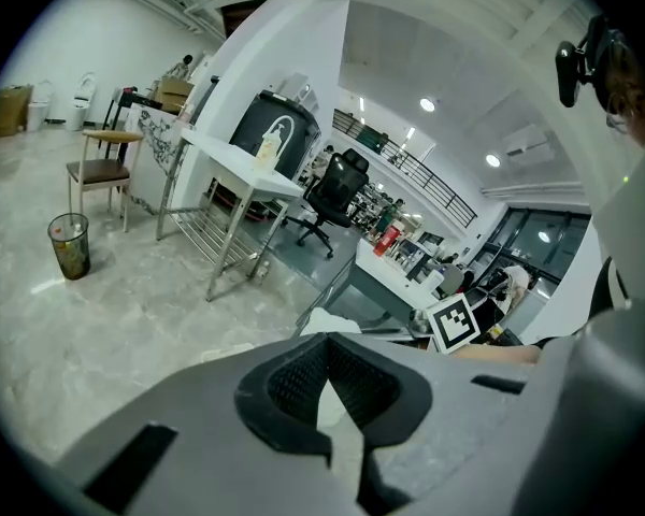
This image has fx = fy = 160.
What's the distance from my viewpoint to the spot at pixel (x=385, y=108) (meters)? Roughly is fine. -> 4.59
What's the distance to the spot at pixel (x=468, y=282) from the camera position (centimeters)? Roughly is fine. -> 400
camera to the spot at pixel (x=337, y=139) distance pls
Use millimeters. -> 5553
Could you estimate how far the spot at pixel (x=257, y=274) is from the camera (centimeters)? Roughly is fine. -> 120
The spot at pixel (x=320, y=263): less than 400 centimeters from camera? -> Yes
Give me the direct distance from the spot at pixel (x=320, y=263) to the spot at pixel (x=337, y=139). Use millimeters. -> 6278
